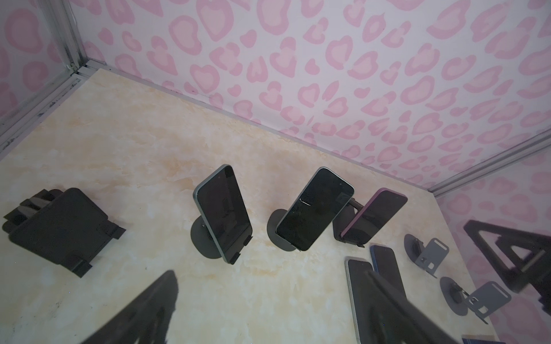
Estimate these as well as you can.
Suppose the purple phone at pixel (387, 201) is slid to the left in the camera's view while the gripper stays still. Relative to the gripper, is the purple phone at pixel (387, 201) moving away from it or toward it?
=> toward it
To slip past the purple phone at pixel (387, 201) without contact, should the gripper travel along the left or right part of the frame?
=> left
